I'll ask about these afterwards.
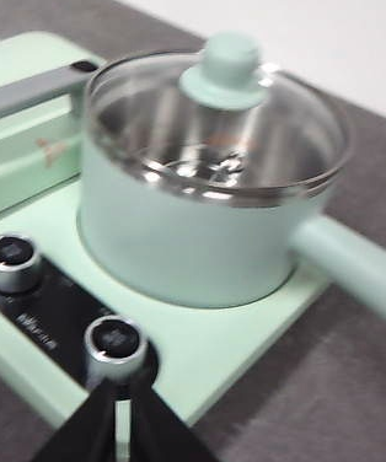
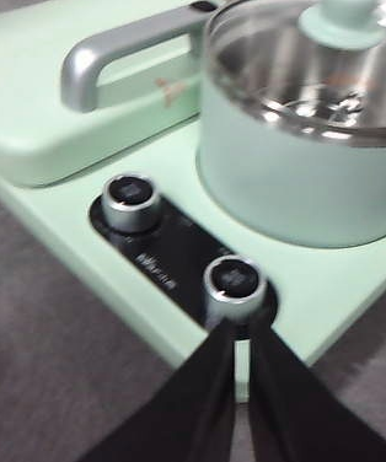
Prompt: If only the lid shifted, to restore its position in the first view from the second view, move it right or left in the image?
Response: Left.

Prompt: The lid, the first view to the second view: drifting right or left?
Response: Right.

